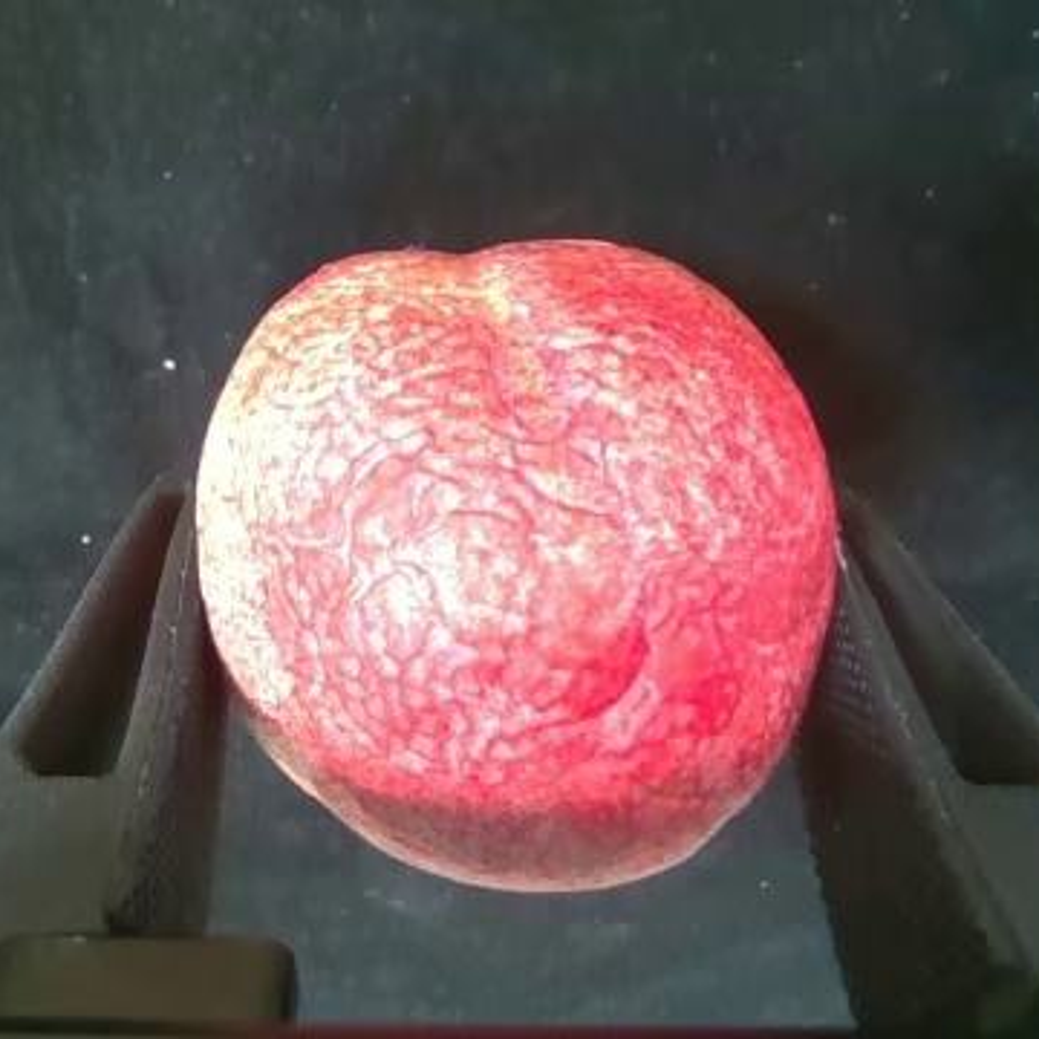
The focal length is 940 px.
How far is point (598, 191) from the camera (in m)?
0.12
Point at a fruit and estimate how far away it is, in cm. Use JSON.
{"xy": [520, 509], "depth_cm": 8.7}
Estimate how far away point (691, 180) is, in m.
0.11
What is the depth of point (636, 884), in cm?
17.5
